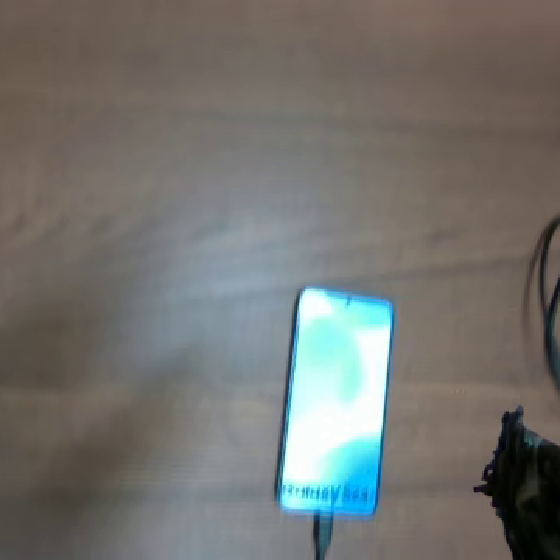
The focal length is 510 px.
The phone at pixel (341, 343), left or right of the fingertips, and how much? Right by 9.0 cm
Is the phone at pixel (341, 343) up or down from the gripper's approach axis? Down
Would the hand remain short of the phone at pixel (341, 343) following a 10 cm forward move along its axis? Yes
